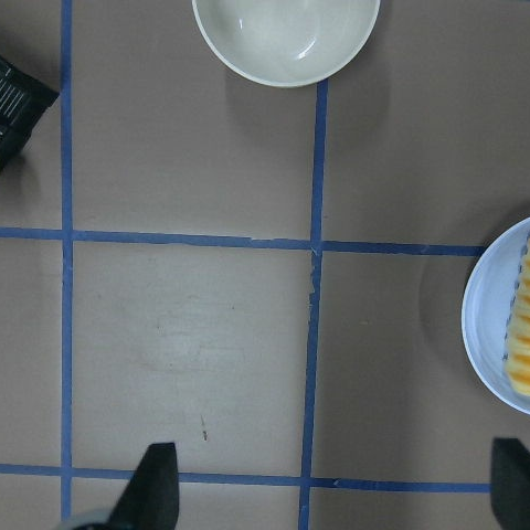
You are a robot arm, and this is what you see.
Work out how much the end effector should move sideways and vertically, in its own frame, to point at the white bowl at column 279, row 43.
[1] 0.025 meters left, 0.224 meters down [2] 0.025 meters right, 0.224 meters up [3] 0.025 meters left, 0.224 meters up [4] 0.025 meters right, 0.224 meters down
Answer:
[3]
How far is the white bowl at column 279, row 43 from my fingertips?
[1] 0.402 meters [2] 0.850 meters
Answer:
[1]
